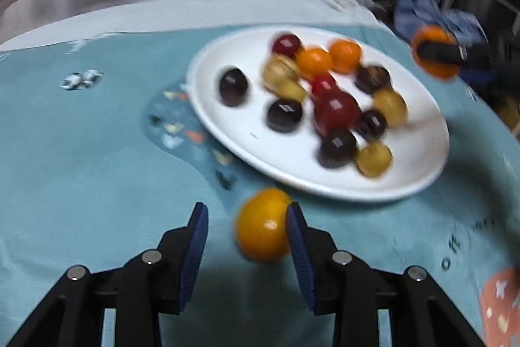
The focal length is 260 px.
- teleop here, will the dark wrinkled fruit seen at (284,114) fit between the pads at 5 centimeters open?
- yes
- nearer the camera? the big orange seen at (345,51) or the teal cloth
- the teal cloth
- How far back from the lens is the dark wrinkled fruit seen at (284,114)? Round it.
- approx. 20 centimeters
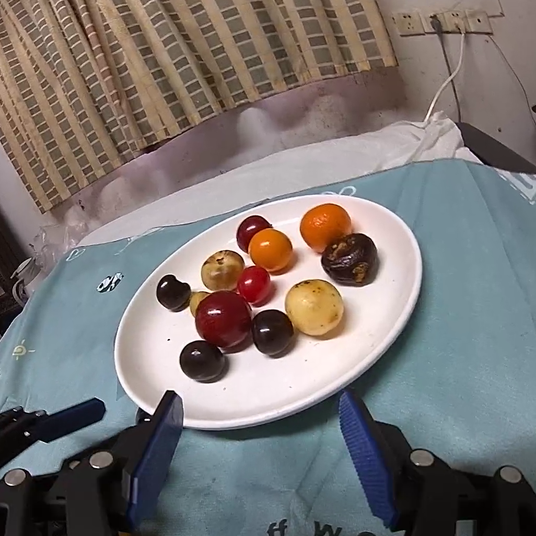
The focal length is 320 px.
- teleop here, will the dark fruit seen at (350,259) fit between the pads at 3 centimeters open?
- no
- nearer the camera? the orange seen at (326,222) or the plate
- the plate
- How far back from the lens is the dark fruit seen at (350,259)? Round it.
- approx. 23 centimeters
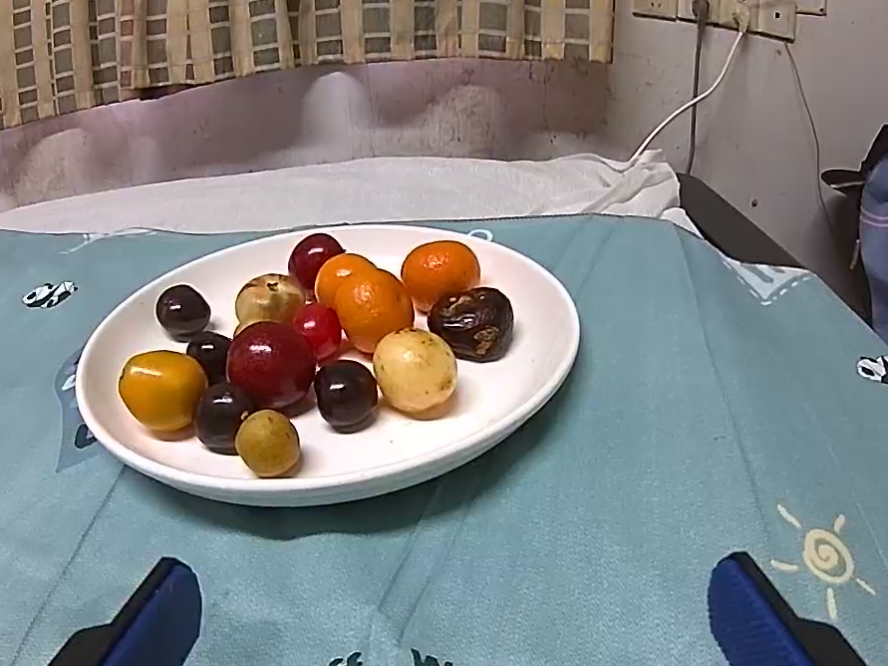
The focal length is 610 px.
- nearer the camera? the orange seen at (375,305) or the dark fruit seen at (347,390)
- the dark fruit
